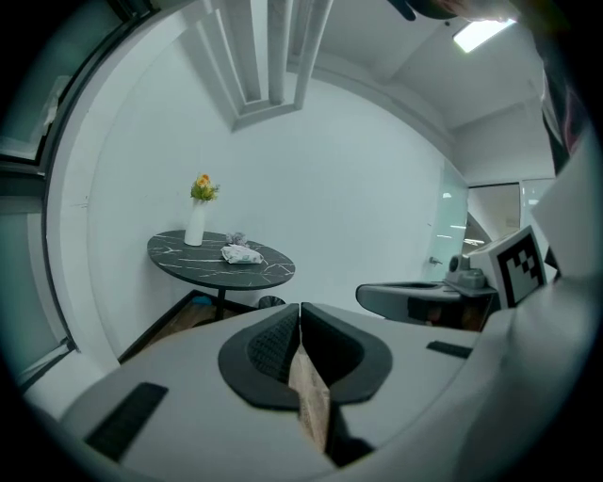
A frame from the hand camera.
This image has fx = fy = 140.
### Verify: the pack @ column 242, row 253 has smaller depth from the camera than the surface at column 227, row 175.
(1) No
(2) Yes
2

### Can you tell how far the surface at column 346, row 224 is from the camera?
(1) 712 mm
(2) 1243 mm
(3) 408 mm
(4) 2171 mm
2

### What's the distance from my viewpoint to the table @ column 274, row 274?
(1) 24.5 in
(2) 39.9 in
1

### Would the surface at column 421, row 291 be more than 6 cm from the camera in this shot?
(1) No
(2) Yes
2

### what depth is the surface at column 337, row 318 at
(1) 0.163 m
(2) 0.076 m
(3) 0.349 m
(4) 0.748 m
2

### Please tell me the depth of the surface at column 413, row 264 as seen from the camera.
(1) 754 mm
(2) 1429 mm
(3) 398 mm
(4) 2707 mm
2

